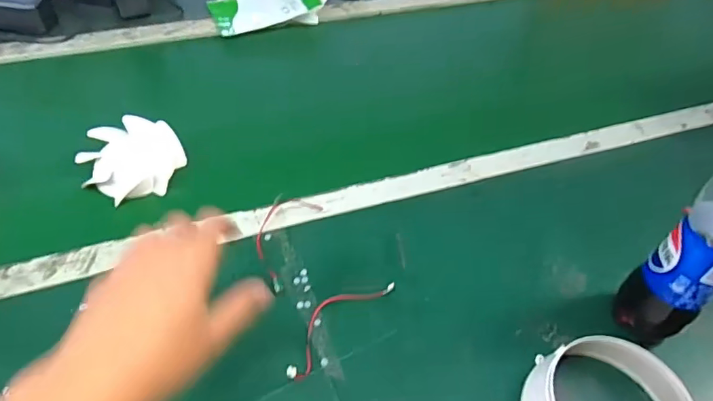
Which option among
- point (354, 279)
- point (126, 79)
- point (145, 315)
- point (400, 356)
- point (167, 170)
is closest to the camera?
point (145, 315)

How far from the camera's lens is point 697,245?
15.14 inches

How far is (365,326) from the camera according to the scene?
0.468 metres

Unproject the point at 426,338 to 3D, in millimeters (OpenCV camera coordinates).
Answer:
(68, 133, 468)

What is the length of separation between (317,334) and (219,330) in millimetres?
162

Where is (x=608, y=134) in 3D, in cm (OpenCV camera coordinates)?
(35.8, -9.4, 68.8)

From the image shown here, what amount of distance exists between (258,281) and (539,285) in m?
0.317

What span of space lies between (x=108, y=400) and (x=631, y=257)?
510mm

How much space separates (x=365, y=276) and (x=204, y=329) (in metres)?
0.242

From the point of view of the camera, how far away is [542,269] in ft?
1.758

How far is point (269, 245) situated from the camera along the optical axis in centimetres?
51.9

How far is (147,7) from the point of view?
2.625 ft

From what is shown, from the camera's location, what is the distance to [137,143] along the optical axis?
1.873ft

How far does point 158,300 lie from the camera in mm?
276

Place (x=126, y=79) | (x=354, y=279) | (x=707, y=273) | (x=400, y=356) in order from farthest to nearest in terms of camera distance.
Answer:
(x=126, y=79) > (x=354, y=279) > (x=400, y=356) > (x=707, y=273)

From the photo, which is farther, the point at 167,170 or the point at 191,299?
the point at 167,170

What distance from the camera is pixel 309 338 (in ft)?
1.486

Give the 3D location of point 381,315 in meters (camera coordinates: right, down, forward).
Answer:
(0.024, 0.114, 0.479)

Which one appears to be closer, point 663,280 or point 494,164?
point 663,280

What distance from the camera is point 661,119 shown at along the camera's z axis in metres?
0.722

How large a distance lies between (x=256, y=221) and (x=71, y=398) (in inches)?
12.41

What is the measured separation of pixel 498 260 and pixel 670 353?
192 mm
